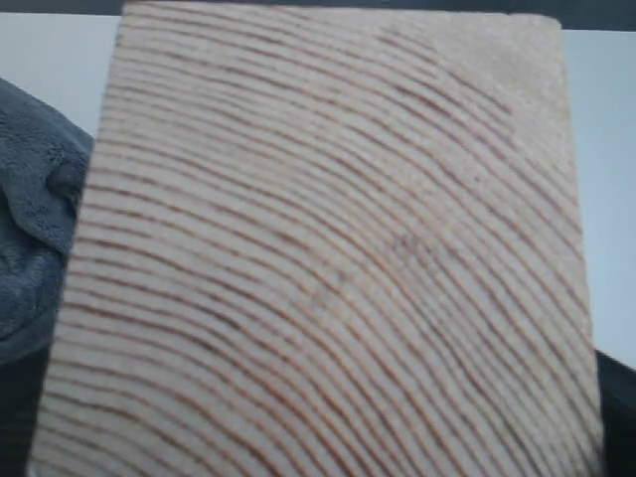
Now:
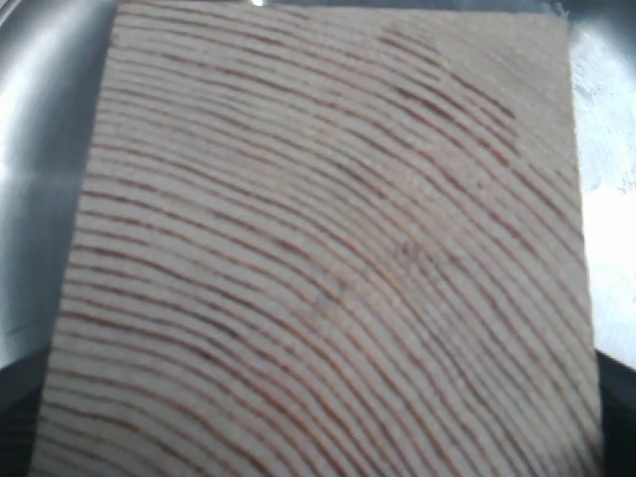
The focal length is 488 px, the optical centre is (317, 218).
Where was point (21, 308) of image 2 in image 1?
out of view
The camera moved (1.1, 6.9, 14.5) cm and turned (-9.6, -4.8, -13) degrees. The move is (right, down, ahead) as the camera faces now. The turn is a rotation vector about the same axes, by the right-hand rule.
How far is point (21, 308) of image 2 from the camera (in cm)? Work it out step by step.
In image 1: out of view, so can't triangulate
Depth by eye ≈ 15.5 cm
